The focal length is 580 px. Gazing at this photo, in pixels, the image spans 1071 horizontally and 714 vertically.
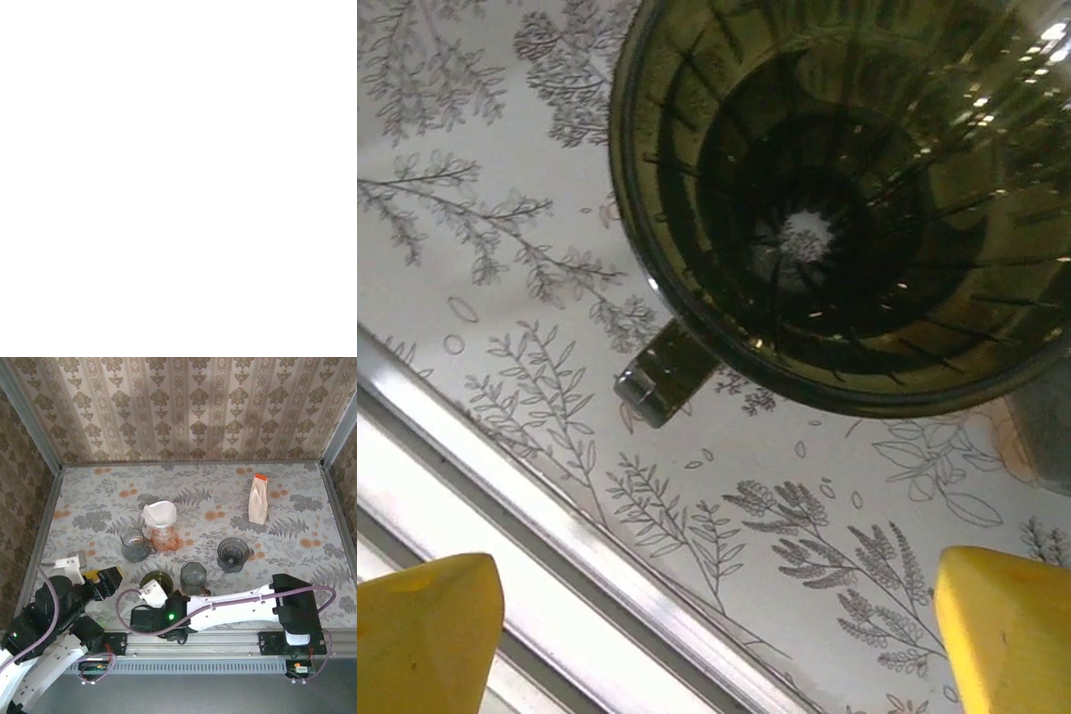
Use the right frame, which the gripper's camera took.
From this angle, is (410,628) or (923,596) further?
(923,596)

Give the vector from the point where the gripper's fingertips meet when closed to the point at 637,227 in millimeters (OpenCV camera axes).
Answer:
(-15, -59, 11)

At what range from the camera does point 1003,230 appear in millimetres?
135

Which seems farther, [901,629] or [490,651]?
[901,629]

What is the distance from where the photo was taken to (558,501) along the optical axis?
184 mm

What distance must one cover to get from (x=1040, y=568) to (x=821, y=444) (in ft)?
0.35

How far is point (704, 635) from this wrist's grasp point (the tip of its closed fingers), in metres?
0.11

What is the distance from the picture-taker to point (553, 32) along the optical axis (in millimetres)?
188

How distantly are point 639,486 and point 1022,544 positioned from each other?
0.13m

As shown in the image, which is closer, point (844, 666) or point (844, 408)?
point (844, 408)

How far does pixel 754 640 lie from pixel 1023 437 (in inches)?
4.37

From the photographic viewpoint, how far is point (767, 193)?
0.601 feet

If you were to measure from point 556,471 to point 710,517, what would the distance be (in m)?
0.05

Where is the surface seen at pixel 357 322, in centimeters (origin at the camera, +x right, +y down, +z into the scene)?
(-11.3, -1.1, 18.2)

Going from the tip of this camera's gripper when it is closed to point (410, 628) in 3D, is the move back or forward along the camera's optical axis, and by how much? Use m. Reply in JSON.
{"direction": "back", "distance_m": 0.026}

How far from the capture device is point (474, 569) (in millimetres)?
85

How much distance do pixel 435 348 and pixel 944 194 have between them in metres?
0.16

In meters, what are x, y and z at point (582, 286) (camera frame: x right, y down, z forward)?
(-0.042, -0.023, 0.186)

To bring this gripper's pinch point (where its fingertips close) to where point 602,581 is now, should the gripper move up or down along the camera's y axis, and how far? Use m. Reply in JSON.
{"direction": "down", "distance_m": 0.036}

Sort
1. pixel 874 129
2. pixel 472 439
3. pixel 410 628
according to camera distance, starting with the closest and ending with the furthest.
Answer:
pixel 410 628 < pixel 874 129 < pixel 472 439

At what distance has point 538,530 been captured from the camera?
0.18 meters

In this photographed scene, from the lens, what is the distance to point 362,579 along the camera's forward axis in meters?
0.18

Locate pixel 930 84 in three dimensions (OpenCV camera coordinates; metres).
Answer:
(0.053, -0.067, 0.142)

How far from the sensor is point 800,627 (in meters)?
0.19

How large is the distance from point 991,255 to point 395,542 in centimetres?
19.0

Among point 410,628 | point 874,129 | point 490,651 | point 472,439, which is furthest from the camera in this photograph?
point 472,439

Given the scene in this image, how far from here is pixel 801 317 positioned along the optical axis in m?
0.18
